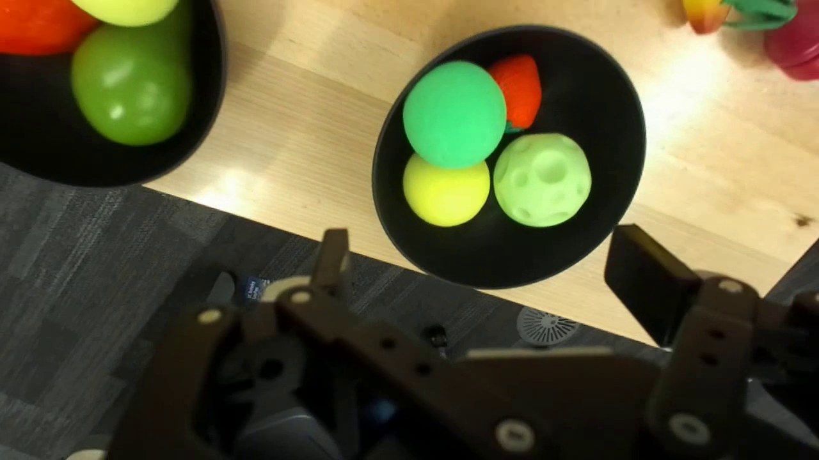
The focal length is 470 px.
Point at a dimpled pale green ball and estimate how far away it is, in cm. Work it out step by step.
Location: (542, 181)
Endpoints: (493, 185), (591, 175)
Size in pixels = sqrt((591 - 493)^2 + (185 - 175)^2) = 99 px
True size ≈ 6.3 cm
Distance = focal length * true size / size in pixels = 470 * 6.3 / 99 = 29.9 cm
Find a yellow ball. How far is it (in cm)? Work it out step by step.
Location: (445, 191)
Endpoints: (403, 187), (486, 197)
Size in pixels = sqrt((486 - 403)^2 + (197 - 187)^2) = 84 px
True size ≈ 5.7 cm
Distance = focal length * true size / size in pixels = 470 * 5.7 / 84 = 31.9 cm
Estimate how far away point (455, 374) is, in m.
0.079
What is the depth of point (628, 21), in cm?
31.4
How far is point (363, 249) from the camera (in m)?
0.385
